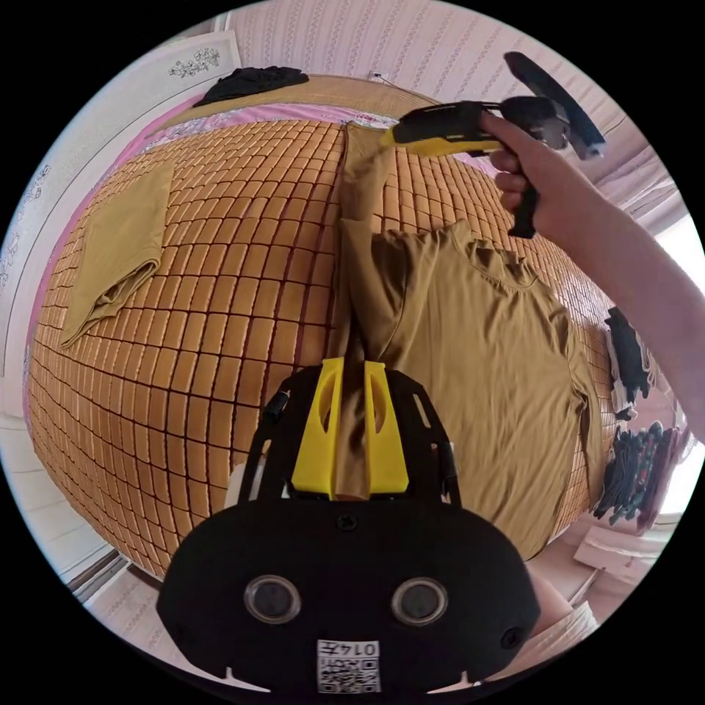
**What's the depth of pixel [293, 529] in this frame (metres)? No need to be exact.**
0.04 metres

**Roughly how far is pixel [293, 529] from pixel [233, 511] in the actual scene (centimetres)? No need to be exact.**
2 centimetres

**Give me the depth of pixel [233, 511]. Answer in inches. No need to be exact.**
2 inches

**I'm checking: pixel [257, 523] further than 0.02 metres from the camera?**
yes

